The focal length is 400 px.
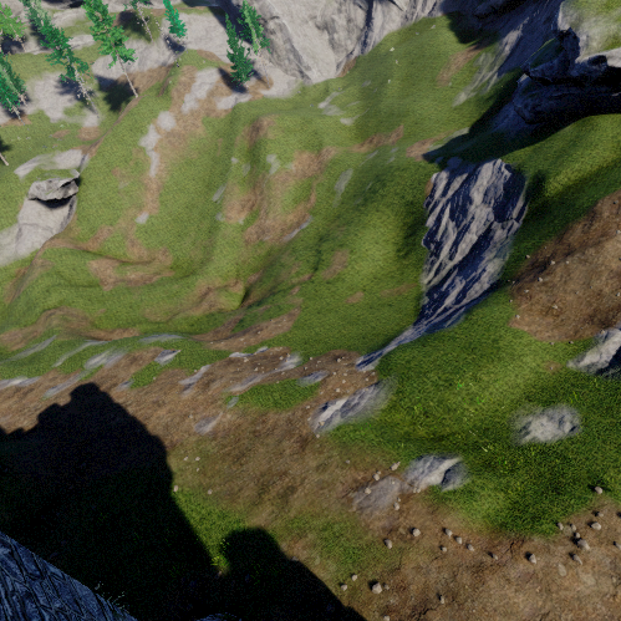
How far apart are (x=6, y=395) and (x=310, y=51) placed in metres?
68.2

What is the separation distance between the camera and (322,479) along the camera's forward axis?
18.1 m

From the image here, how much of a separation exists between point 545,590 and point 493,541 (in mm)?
1968

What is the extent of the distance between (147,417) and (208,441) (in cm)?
576

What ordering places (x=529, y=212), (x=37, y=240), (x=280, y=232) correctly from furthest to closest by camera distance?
1. (x=37, y=240)
2. (x=280, y=232)
3. (x=529, y=212)

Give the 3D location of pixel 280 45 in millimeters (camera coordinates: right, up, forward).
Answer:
(-4934, 45412, 70432)

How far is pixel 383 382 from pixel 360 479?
676 cm

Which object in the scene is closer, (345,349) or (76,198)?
(345,349)

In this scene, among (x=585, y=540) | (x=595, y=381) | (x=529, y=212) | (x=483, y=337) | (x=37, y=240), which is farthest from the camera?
(x=37, y=240)

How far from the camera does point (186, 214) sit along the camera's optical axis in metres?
59.2

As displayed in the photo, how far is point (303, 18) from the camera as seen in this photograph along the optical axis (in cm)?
7070

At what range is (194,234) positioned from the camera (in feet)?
186

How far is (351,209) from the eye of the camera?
155 ft

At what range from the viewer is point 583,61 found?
1013 inches

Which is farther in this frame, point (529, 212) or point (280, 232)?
point (280, 232)

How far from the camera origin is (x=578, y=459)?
14615 millimetres

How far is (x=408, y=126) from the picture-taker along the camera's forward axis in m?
51.5

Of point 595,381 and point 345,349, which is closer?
point 595,381

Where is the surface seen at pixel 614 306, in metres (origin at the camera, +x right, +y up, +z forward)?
(15.48, 0.17, 19.45)

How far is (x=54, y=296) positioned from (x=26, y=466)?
96.9 ft

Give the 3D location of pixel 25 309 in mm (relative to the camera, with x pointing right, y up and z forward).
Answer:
(-32812, 38, 48030)

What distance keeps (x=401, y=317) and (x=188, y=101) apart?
56.7 meters

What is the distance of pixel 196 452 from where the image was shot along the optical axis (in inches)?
894
